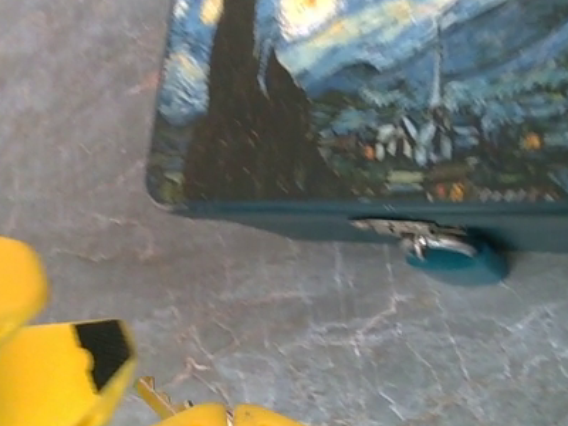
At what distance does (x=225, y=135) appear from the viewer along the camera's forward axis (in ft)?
0.550

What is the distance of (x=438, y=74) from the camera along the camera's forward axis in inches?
5.15

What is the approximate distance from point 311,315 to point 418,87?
0.386 feet

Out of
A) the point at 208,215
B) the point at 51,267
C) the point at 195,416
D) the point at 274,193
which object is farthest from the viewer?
the point at 51,267

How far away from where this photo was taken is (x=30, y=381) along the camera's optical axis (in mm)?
161

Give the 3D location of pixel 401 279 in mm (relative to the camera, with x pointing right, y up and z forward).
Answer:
(42, -24, 206)

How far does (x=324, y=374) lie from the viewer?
0.216 m

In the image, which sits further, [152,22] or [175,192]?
[152,22]

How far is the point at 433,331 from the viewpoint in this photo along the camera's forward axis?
0.642 ft

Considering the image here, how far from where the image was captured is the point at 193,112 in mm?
178

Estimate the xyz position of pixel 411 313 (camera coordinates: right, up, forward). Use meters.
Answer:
(0.045, -0.036, 0.202)

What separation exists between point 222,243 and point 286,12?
12.6 cm

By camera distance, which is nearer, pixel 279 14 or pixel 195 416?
pixel 195 416

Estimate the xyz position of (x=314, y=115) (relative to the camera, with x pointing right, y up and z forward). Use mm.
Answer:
(8, 26, 149)

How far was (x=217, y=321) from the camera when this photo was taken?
0.253 m

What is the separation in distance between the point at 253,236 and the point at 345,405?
8.3cm

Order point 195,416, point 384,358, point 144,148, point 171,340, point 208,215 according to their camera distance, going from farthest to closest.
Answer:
1. point 144,148
2. point 171,340
3. point 384,358
4. point 208,215
5. point 195,416

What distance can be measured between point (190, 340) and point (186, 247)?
0.045 metres

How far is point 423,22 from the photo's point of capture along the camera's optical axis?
136 millimetres

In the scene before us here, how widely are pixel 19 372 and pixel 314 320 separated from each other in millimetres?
112

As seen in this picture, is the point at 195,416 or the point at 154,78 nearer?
the point at 195,416

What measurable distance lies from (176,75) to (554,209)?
0.125 m

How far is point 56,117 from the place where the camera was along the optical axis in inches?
14.76
